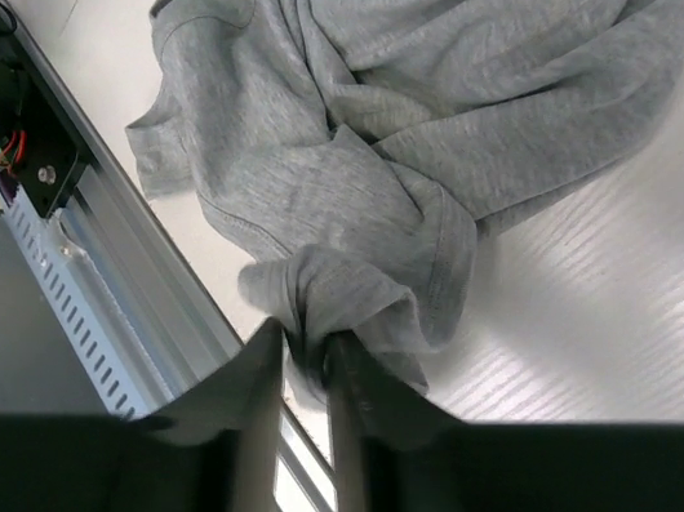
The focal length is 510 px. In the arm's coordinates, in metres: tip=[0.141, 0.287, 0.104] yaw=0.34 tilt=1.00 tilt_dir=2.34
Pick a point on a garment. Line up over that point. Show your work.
Garment: at (364, 115)
Where the gripper would land: (417, 308)
Error right in the picture ≈ -0.010 m
Error up in the picture ≈ 0.080 m
Picture right, in the arm's axes = (cos(yaw), sin(yaw)) = (cos(0.34), sin(0.34)) = (0.943, 0.333)
Picture up, in the arm's axes = (-sin(yaw), cos(yaw)) = (-0.333, 0.943)
Move = error right · picture right + error up · picture up = -0.010 · (0.943, 0.333) + 0.080 · (-0.333, 0.943) = (-0.036, 0.072) m
Target = tip + move = (0.141, 0.287) + (-0.036, 0.072) = (0.105, 0.359) m
Length of the move = √((-0.036)² + 0.072²) = 0.080 m
Lined up before moving (within 0.02 m)? 0.080 ≥ 0.02, so no
